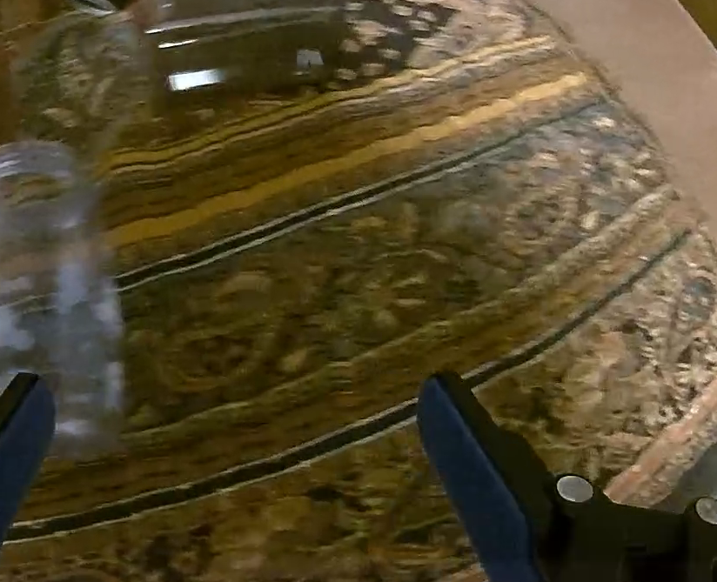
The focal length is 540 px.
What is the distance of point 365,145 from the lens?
0.244 meters

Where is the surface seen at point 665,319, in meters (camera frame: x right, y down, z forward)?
(0.159, 0.020, 0.237)

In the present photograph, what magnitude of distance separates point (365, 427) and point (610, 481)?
0.118m

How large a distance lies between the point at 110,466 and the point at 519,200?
0.708ft

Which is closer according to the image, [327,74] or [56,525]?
[56,525]

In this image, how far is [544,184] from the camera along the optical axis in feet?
0.824

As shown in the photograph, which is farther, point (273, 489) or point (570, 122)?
point (570, 122)

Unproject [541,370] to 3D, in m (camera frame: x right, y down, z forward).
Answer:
(0.082, 0.036, 0.221)

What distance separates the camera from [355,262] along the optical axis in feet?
0.742

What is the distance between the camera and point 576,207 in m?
0.250

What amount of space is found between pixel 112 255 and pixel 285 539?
13.9 cm

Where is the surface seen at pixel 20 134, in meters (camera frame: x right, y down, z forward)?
(-0.169, -0.078, 0.216)

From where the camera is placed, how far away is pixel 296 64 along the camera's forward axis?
0.247m

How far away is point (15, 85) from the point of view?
22.5 centimetres

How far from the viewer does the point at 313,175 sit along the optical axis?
23.5 centimetres

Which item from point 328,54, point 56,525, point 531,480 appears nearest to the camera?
point 531,480

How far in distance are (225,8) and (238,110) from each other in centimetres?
5.1

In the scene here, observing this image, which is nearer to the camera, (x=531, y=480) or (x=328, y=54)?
(x=531, y=480)

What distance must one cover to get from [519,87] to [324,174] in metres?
0.127

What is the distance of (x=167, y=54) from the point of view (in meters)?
0.219

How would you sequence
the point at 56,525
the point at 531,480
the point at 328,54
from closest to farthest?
the point at 531,480, the point at 56,525, the point at 328,54

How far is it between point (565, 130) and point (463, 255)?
10.2 centimetres

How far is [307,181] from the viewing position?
23.4cm
